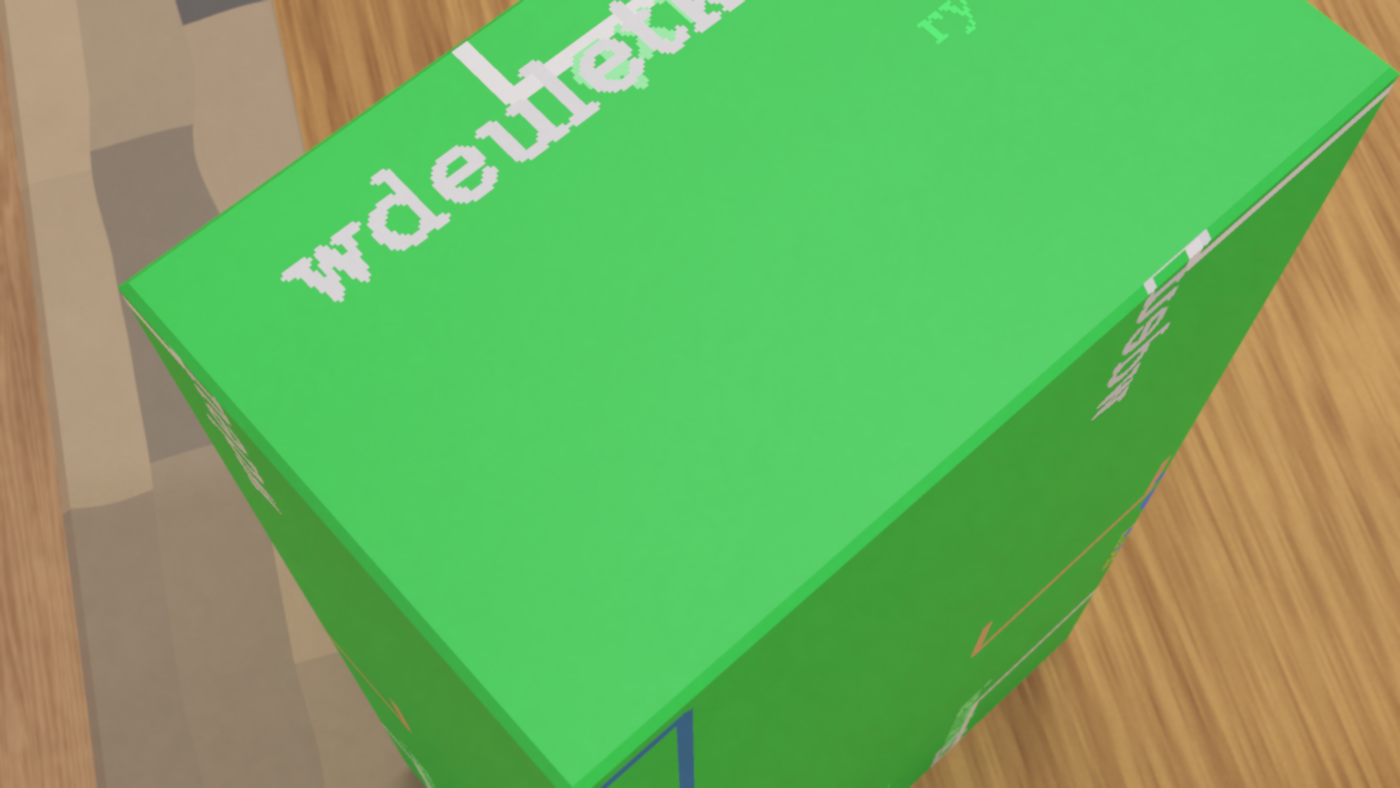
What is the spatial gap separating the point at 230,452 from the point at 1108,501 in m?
0.10

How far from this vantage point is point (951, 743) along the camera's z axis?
28.8 centimetres

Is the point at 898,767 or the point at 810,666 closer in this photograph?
the point at 810,666

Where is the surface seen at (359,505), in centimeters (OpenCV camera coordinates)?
(-2.6, 0.8, 13.9)

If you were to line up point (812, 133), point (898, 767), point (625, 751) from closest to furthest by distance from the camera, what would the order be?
point (625, 751), point (812, 133), point (898, 767)

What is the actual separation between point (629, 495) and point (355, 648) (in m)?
0.08

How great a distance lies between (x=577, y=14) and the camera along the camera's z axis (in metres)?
0.16

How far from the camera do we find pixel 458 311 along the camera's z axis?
14.6 centimetres

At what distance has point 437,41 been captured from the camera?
352 mm

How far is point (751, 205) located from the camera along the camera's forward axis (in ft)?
0.49

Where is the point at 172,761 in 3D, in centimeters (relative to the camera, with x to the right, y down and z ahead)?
(-8.4, 5.9, 29.3)

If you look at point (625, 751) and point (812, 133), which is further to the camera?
point (812, 133)

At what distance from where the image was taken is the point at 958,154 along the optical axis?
0.15 m

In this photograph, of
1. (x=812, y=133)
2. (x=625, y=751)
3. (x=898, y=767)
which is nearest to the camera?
(x=625, y=751)

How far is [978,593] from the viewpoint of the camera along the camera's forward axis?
0.644 ft

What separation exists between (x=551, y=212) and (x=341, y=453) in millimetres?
26

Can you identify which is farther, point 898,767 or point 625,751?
point 898,767

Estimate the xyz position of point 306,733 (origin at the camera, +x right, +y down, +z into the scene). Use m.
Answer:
(-0.063, 0.055, 0.295)

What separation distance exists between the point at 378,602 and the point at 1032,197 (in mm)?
62

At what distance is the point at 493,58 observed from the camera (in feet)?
0.51

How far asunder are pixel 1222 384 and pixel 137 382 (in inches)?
7.47

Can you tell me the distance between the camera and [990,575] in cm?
19.3
